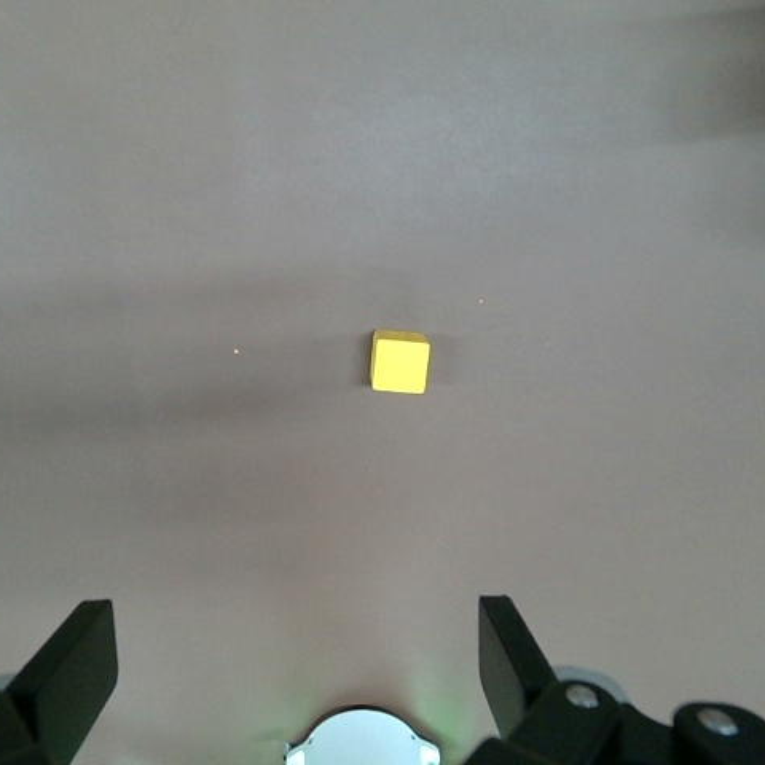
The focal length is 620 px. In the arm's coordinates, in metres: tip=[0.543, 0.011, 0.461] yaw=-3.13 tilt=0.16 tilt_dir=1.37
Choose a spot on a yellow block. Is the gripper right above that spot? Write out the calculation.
Yellow block: pixel (400, 357)
Going straight down, the gripper lands at: (338, 319)
Gap right in the picture: about 0.059 m
Gap up in the picture: about -0.029 m
Picture right, in the arm's axes = (cos(yaw), sin(yaw)) = (cos(-3.13), sin(-3.13)) = (-1.000, -0.012)
Picture up, in the arm's axes = (-sin(yaw), cos(yaw)) = (0.012, -1.000)
Move = gap right * picture right + gap up * picture up = 0.059 * (-1.000, -0.012) + (-0.029) * (0.012, -1.000) = (-0.059, 0.028) m
New position = tip + move = (0.543, 0.011) + (-0.059, 0.028) = (0.484, 0.039) m
Distance to move = sqrt((-0.059)^2 + 0.028^2) = 0.065 m
Lined up (within 0.02 m)? 0.065 >= 0.02, so no
